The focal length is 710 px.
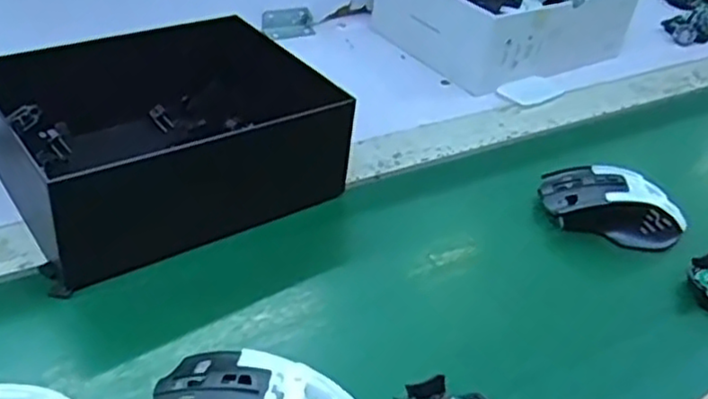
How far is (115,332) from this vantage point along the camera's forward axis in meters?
0.430

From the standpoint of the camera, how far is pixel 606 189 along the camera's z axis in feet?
1.859

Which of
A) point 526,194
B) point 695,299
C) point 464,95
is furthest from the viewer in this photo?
point 464,95

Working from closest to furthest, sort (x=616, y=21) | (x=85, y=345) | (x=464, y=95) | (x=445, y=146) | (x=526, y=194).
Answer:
(x=85, y=345), (x=526, y=194), (x=445, y=146), (x=464, y=95), (x=616, y=21)

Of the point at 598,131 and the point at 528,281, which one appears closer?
the point at 528,281

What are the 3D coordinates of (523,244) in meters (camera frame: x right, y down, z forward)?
(0.130, 0.035, 0.553)

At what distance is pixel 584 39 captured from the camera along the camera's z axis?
0.833m

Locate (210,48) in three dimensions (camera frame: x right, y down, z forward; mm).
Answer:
(-129, -135, 633)

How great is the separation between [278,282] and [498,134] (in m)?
0.293

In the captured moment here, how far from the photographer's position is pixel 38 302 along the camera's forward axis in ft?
1.465

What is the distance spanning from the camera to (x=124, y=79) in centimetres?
61.3

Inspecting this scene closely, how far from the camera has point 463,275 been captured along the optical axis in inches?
20.59

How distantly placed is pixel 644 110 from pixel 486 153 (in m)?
0.222

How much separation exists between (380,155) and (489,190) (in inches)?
4.06

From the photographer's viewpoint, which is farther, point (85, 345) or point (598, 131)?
point (598, 131)

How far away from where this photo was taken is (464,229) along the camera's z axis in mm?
557

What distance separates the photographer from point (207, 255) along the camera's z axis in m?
0.518

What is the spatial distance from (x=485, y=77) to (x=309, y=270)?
1.106 feet

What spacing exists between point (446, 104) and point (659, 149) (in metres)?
0.206

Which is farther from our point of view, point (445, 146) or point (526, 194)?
point (445, 146)

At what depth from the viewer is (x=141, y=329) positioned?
434 millimetres

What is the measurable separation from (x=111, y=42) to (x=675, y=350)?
1.635ft

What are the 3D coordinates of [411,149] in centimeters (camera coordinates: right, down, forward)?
(5.1, -4.5, 64.4)
